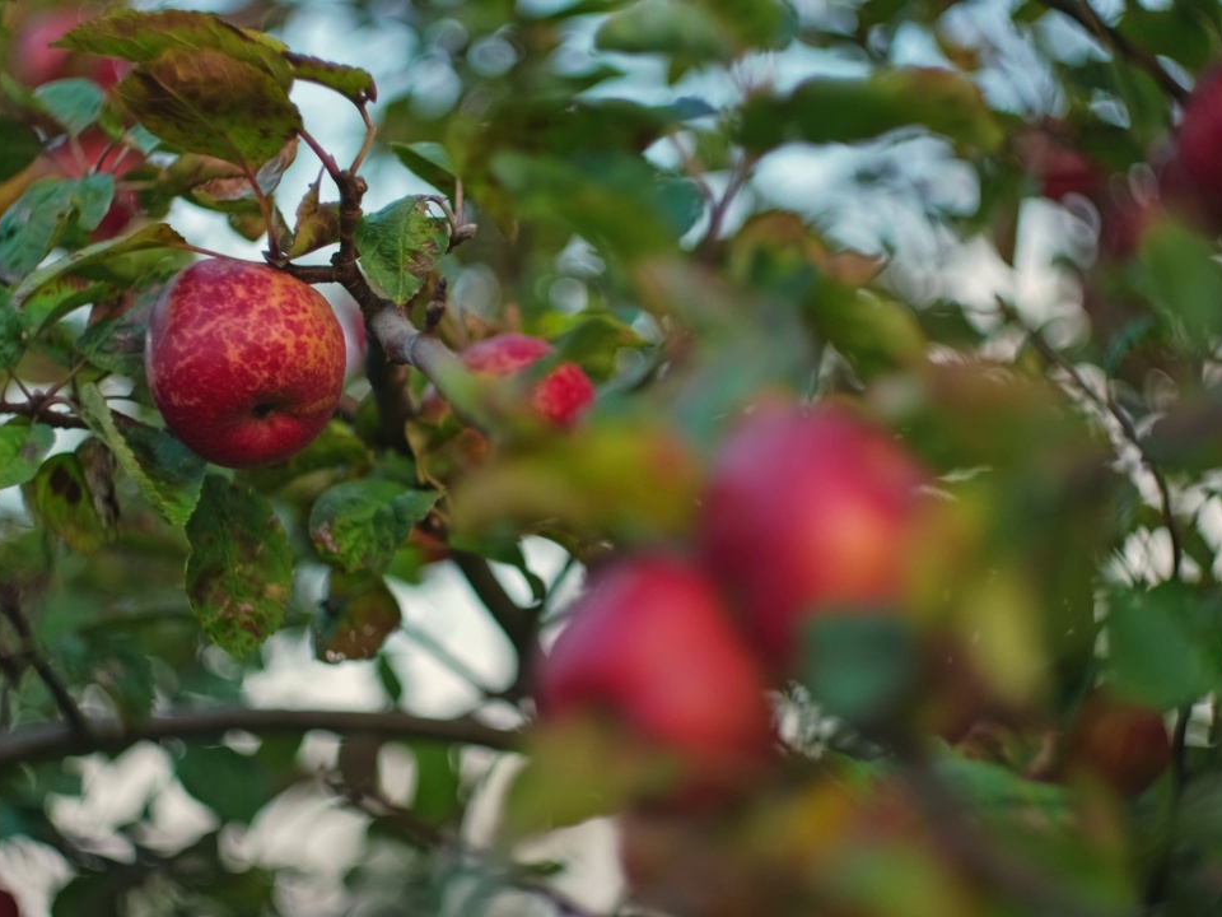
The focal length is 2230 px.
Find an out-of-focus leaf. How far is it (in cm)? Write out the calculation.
Pixel: (238, 567)
Edge pixels: (223, 479), (246, 656)
Span in the image = sqrt((246 - 223)**2 + (656 - 479)**2) = 178 px
True span ~ 6.5 cm
Depth = focal length * true span / span in the image = 2230 * 6.5 / 178 = 81.4 cm
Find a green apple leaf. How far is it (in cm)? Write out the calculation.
Pixel: (211, 106)
Edge pixels: (121, 82), (298, 131)
Span in the image = sqrt((298 - 121)**2 + (131 - 82)**2) = 184 px
True span ~ 6.0 cm
Depth = focal length * true span / span in the image = 2230 * 6.0 / 184 = 72.7 cm
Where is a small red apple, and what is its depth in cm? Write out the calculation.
Pixel: (808, 520)
Edge pixels: (759, 643), (850, 415)
Span in the image = sqrt((850 - 759)**2 + (643 - 415)**2) = 245 px
True span ~ 5.8 cm
Depth = focal length * true span / span in the image = 2230 * 5.8 / 245 = 52.8 cm
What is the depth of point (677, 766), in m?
0.524
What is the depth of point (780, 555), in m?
0.518
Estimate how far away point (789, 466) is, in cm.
52.5
